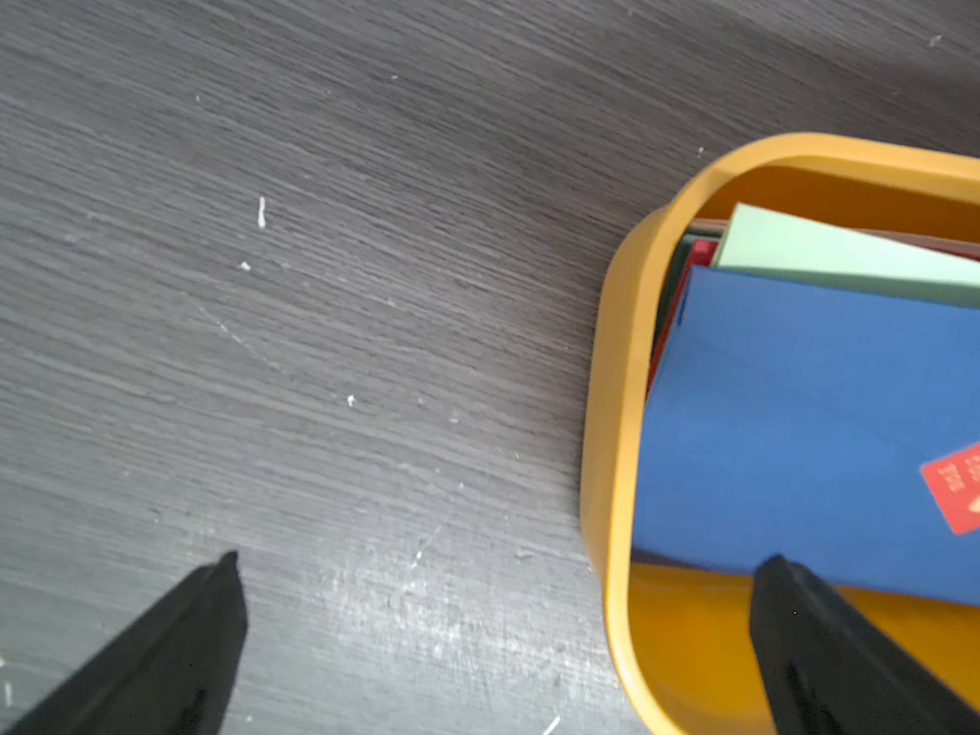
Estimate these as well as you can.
end effector tip to the navy envelope at (839, 461) distance:
12.6 centimeters
